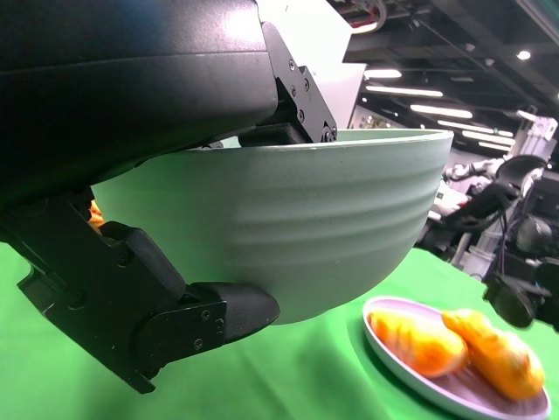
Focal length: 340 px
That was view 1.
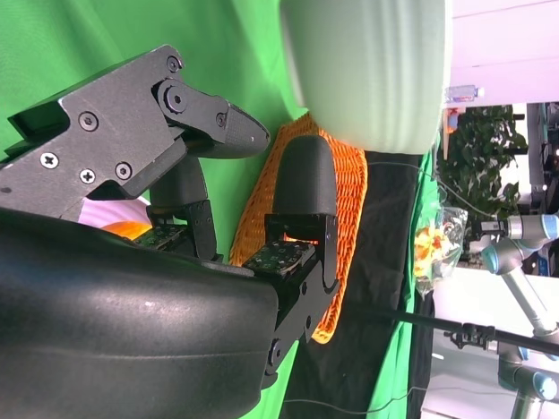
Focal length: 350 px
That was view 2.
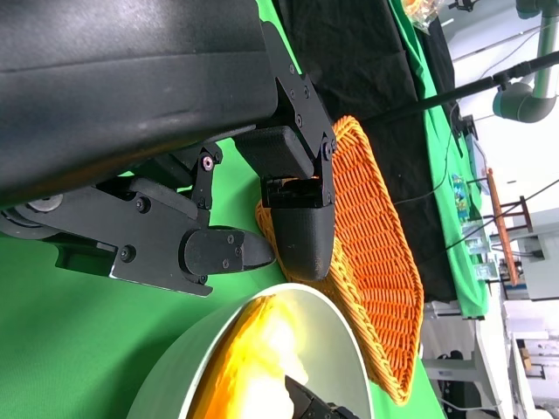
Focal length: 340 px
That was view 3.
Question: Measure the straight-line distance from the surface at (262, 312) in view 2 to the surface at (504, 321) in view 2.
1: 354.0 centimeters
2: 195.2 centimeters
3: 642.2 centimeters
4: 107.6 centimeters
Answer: 2

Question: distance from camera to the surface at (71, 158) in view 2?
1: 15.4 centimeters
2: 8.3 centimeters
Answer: 2

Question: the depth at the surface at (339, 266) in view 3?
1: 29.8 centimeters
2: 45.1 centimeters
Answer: 1

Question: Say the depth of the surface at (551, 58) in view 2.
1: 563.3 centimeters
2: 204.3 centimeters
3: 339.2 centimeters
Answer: 2

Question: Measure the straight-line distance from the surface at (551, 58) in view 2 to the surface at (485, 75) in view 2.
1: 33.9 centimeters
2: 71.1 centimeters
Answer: 1

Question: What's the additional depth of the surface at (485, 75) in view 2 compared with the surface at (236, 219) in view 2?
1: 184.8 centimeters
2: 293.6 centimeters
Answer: 1

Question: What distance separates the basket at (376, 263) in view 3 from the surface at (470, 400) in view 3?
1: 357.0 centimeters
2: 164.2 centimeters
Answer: 2

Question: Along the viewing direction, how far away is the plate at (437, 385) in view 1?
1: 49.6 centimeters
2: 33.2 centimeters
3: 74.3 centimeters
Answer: 2

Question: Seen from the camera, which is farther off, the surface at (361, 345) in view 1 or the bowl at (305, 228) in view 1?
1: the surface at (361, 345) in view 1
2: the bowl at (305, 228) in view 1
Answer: 1

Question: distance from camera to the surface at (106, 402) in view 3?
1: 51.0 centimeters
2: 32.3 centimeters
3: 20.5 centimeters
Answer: 3

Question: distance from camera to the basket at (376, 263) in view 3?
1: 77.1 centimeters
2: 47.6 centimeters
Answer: 2

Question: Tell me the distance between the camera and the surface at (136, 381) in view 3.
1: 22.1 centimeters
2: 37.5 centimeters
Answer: 1

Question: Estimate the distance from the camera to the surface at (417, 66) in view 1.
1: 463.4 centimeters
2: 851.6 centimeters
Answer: 1

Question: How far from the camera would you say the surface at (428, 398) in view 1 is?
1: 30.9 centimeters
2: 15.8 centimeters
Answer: 1

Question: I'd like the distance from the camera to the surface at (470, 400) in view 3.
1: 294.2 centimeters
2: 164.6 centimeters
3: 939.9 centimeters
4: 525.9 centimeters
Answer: 2

